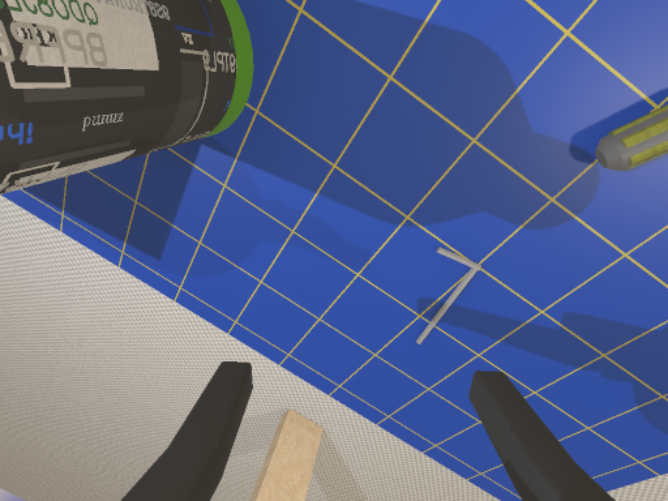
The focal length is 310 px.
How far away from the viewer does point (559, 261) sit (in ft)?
0.46

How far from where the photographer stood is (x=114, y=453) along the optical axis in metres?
1.88

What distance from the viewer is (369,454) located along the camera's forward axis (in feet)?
4.31

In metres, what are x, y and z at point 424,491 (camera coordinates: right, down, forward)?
(0.397, 1.054, 1.357)

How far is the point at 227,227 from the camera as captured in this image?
0.561 ft

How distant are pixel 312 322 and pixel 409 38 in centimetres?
15.1

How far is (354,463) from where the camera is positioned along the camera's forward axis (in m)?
1.37

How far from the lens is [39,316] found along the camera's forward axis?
134.9 centimetres

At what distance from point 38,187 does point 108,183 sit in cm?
5.3

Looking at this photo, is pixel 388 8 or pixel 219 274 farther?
pixel 219 274

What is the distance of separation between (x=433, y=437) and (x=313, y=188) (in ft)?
0.64

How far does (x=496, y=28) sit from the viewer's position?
0.352 feet

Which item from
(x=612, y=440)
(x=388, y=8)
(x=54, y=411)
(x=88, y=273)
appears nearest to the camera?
(x=388, y=8)

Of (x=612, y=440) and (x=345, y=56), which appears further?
(x=612, y=440)

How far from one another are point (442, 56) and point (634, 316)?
0.15 meters

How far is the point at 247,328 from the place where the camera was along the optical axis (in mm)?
206

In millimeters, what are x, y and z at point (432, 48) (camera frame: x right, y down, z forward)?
(36, -74, 114)
